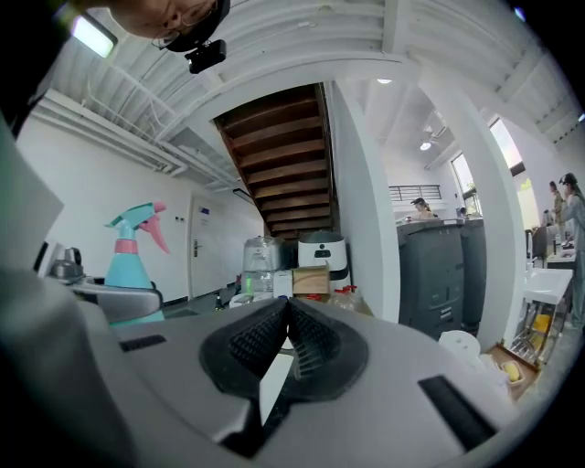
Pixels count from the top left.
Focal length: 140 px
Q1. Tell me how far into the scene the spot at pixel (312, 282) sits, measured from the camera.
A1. ~1.13 metres

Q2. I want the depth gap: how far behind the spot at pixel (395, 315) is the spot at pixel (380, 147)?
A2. ~4.42 metres

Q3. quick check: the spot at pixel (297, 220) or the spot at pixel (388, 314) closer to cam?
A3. the spot at pixel (388, 314)

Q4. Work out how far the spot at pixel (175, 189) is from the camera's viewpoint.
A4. ~1.99 metres

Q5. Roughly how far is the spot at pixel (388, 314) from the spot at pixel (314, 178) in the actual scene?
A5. ~1.82 metres

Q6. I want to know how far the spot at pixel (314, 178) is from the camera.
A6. ~1.93 metres

